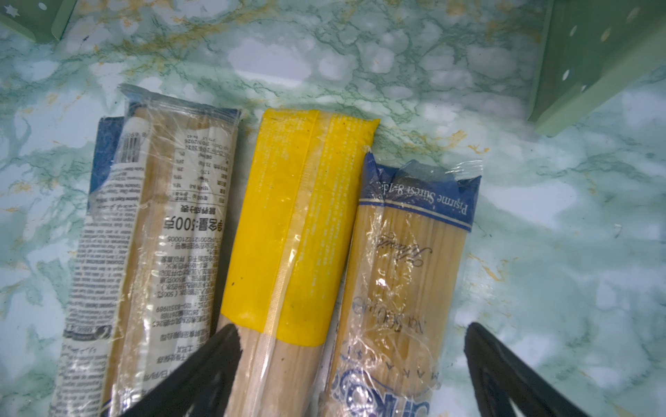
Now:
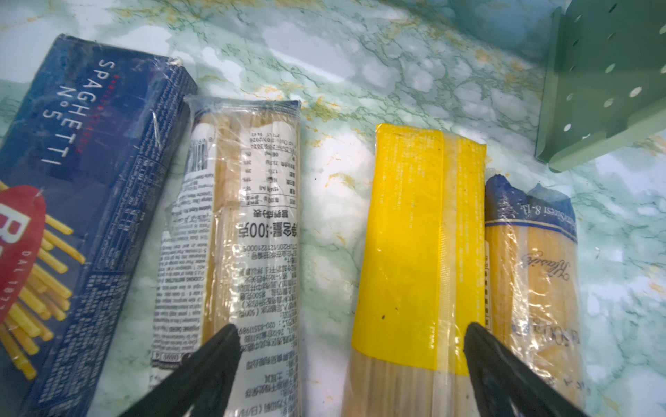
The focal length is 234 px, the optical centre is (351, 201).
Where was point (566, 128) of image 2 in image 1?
[565, 76]
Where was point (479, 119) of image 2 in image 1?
[450, 88]
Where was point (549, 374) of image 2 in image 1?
hidden
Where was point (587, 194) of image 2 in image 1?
[606, 155]
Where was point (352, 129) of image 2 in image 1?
hidden
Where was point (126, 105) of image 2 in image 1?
hidden
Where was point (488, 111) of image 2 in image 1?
[463, 76]
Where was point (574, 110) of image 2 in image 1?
[574, 50]
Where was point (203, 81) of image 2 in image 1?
hidden
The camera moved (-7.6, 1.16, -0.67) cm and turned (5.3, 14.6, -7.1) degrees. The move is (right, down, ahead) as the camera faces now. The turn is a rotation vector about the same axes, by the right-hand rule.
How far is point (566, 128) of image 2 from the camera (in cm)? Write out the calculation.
In image 1: (565, 76)
Lens distortion: small
With the camera's turn undone = (565, 76) rotated by (-5.3, -14.6, 7.1) degrees = (479, 139)
Shift in x = 479 - 566 = -87 px
Pixels from centre = 479 - 351 = 128 px
Depth = (focal length · move right - pixels from centre · move ahead) / shift = (234 · (-7.6) - 128 · (-0.67)) / (-87) = (-1778.4 - (-85.76)) / (-87) = -1692.64 / (-87) = 19.5 cm
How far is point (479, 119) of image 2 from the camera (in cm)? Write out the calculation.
In image 1: (450, 88)
Lens distortion: small
With the camera's turn undone = (450, 88) rotated by (-5.3, -14.6, 7.1) degrees = (393, 129)
Shift in x = 393 - 479 = -86 px
Pixels from centre = 393 - 351 = 42 px
Depth = (focal length · move right - pixels from centre · move ahead) / shift = (234 · (-7.6) - 42 · (-0.67)) / (-86) = (-1778.4 - (-28.14)) / (-86) = -1750.26 / (-86) = 20.4 cm
